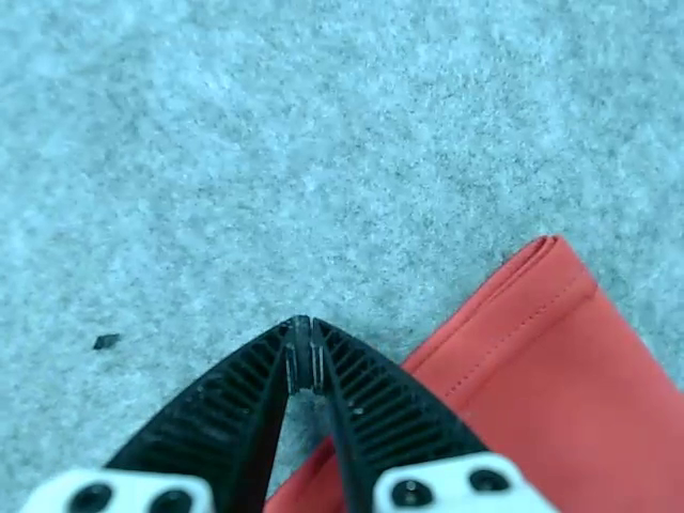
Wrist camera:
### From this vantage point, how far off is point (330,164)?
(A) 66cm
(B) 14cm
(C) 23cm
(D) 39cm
(B)

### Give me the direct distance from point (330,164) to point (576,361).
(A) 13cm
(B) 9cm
(B)

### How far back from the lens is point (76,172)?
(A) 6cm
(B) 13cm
(B)

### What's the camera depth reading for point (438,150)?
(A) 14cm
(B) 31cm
(A)

